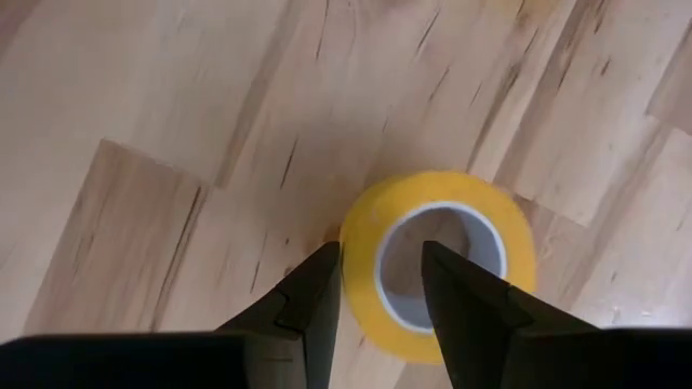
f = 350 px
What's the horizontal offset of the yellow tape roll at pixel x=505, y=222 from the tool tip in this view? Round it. Roughly 4 cm right.
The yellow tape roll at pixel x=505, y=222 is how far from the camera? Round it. About 11 cm.
